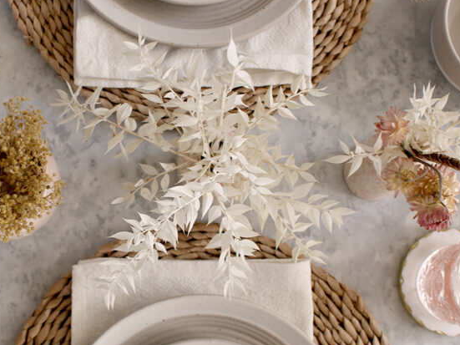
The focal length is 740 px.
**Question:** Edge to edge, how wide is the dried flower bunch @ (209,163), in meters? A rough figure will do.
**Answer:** Roughly 0.24m.

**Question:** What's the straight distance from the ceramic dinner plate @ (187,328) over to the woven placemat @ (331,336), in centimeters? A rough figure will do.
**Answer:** Roughly 14cm.

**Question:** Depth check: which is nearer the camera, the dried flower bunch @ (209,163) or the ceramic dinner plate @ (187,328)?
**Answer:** The dried flower bunch.

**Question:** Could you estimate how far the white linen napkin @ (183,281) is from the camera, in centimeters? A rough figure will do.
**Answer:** Roughly 68cm.

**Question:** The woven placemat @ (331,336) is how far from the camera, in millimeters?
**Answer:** Roughly 688mm.

